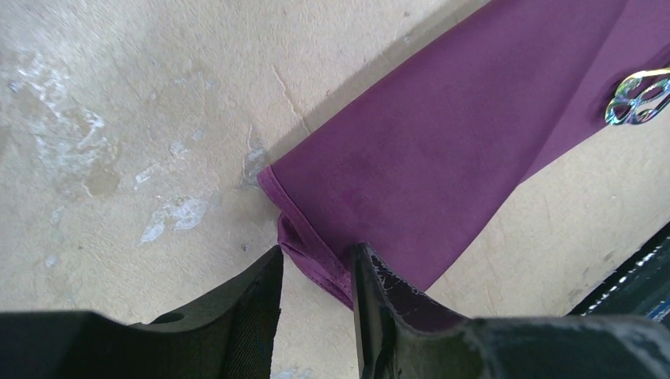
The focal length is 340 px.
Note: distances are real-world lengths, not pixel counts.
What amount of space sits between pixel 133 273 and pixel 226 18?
12.1 centimetres

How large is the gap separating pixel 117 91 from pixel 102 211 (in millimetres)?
52

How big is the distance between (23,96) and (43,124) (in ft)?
0.035

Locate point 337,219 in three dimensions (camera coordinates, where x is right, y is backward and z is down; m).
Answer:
(-0.001, -0.157, 0.013)

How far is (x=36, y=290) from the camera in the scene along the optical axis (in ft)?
0.489

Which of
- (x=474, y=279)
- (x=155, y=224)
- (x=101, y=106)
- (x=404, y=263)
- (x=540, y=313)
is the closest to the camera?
(x=101, y=106)

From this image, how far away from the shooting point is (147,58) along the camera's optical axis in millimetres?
128

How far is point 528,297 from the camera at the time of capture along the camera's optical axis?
236 mm

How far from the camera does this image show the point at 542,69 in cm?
16.0

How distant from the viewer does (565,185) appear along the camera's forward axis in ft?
0.676

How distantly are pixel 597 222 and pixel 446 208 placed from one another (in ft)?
0.430

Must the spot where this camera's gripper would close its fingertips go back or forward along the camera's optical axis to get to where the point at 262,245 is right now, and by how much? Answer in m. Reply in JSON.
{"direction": "forward", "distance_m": 0.021}

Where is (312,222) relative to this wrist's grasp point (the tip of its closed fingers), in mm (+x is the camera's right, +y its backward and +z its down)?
(-5, -5, -12)

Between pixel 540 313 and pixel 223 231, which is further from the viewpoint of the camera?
pixel 540 313

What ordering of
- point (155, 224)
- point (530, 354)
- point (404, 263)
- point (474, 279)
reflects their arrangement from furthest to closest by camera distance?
point (474, 279)
point (404, 263)
point (155, 224)
point (530, 354)

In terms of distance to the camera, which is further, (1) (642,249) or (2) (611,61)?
(1) (642,249)

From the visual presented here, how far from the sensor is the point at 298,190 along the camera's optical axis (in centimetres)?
14.9

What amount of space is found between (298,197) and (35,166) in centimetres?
10.3

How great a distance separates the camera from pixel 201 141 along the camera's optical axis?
5.66 inches

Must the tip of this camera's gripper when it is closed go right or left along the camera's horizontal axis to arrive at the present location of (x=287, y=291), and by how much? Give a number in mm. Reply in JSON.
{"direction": "left", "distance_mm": 20}

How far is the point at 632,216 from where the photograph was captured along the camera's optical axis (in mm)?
233

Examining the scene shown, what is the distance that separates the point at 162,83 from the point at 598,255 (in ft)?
0.948

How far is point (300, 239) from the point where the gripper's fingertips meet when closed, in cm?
1.4

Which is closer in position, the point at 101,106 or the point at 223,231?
the point at 101,106

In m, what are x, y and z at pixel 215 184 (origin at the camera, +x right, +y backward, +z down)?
(-0.056, -0.152, -0.004)

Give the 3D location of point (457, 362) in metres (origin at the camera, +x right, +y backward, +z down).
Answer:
(0.014, -0.040, 0.020)

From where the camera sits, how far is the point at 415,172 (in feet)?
0.529
